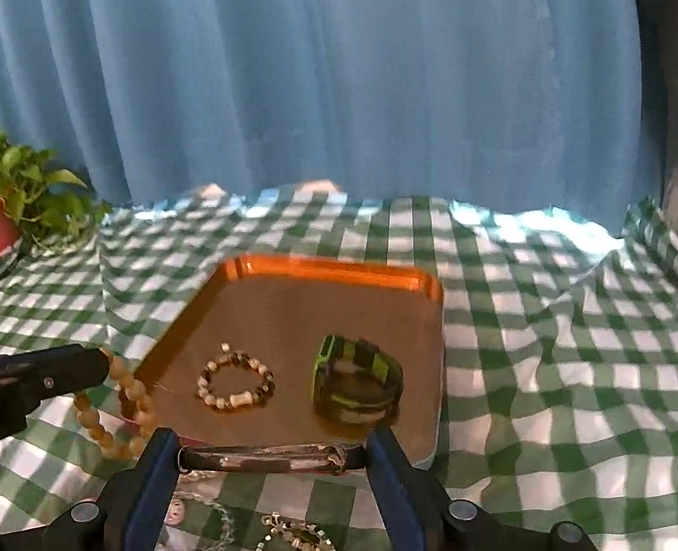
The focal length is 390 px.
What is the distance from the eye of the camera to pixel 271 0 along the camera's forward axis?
48.0cm

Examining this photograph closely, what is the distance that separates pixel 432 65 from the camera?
450 millimetres

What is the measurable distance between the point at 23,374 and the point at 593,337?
44.0cm

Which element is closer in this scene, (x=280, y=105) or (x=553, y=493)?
(x=553, y=493)

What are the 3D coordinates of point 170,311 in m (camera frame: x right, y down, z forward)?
(-0.178, 0.035, 0.381)

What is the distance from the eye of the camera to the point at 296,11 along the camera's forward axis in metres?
0.489

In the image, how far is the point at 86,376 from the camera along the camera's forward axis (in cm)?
14.5

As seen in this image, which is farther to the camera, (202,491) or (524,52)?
(524,52)

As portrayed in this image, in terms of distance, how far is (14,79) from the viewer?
521mm

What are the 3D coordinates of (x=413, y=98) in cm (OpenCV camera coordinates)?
(10.7, -24.0, 48.2)

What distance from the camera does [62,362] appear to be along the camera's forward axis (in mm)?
133

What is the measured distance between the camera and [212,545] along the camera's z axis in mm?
180

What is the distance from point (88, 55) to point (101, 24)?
87mm

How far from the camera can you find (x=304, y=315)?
1.242 ft

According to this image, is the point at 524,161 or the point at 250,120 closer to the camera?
the point at 524,161

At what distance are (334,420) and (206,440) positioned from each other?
0.316 feet

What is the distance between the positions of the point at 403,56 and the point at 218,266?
36.4cm

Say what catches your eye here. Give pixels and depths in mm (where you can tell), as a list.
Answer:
- green-and-black cuff [356,380]: 280 mm
- tray [426,348]: 330 mm
- small beaded bracelet [237,382]
- checked cloth [590,411]: 252 mm
- dark bangle [267,457]
- tan wooden bead bracelet [124,404]
